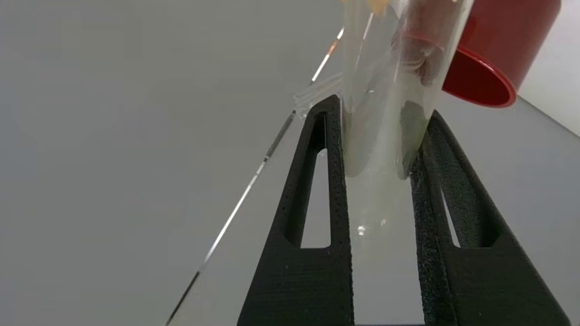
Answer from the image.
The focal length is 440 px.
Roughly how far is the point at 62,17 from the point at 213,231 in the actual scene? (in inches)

The point at 213,231 lies at a distance from the point at 62,17 of about 10 inches.

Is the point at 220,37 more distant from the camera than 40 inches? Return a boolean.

False

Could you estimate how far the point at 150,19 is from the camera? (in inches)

In camera coordinates, the point at 150,19 has a depth of 17 inches.

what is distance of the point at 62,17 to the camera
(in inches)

The z-distance from the camera to the point at 62,17 is 17 inches.

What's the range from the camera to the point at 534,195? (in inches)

The camera depth at the point at 534,195 is 19 inches.

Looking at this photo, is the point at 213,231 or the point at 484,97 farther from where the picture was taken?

Checking the point at 213,231 against the point at 484,97, the farther from the camera turns out to be the point at 213,231.

